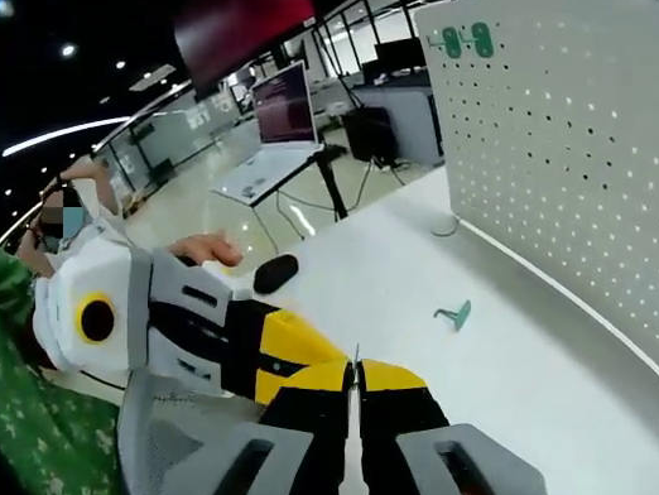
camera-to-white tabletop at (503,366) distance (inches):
9.5
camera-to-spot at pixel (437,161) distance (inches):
82.9
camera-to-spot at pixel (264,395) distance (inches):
4.8
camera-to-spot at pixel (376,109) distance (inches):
91.0
